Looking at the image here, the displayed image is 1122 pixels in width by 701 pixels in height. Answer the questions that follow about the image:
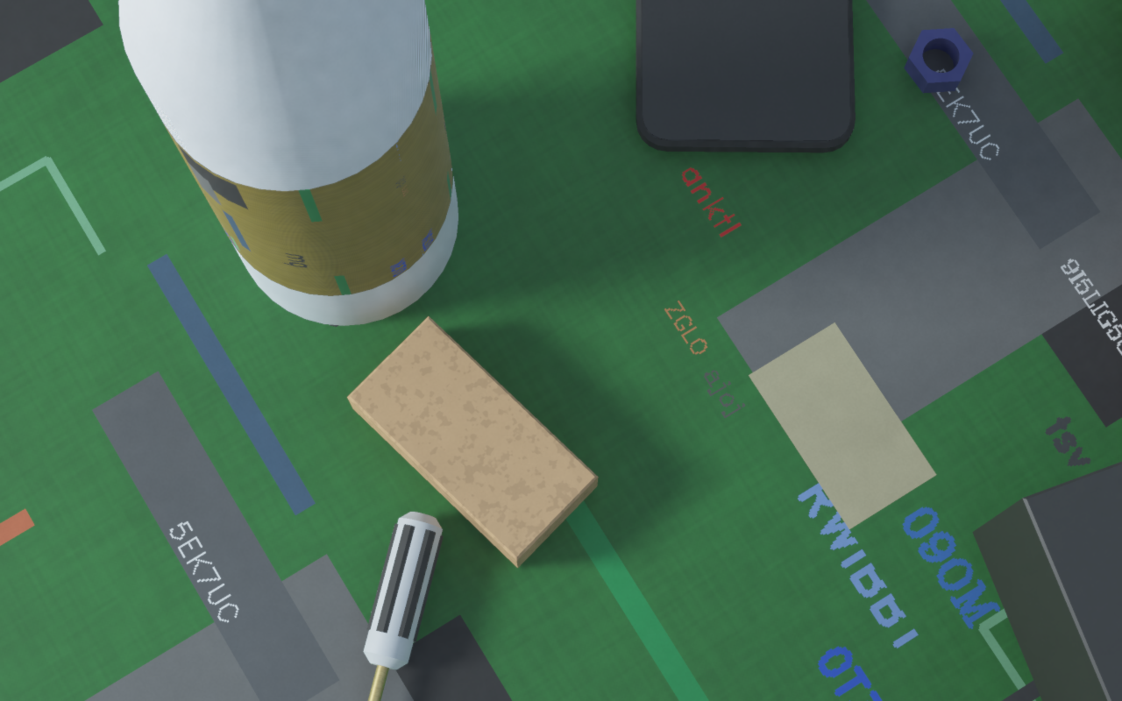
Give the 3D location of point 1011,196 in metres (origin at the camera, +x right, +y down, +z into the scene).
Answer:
(0.154, -0.052, 0.687)

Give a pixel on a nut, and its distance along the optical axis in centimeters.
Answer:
(947, 45), 69.3 centimeters

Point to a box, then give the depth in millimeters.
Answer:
(473,442), 647 millimeters

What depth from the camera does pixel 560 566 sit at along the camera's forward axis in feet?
2.16

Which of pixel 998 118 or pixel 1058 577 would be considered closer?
pixel 1058 577

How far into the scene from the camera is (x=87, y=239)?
683mm

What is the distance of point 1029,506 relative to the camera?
0.59 meters

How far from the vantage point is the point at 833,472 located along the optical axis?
666 millimetres

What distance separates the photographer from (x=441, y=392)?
2.133ft

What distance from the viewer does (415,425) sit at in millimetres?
648

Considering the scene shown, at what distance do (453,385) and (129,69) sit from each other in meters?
0.16

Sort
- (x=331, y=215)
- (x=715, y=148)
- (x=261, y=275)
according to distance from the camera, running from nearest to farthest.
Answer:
(x=331, y=215) → (x=261, y=275) → (x=715, y=148)

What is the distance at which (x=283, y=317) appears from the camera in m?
0.68

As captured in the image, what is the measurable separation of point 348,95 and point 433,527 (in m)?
0.20

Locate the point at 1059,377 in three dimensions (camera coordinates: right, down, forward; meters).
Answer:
(0.166, 0.009, 0.673)

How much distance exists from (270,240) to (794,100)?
201 mm

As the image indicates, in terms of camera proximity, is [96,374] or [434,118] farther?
[96,374]

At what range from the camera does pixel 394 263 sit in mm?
624

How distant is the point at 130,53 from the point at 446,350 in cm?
18.5
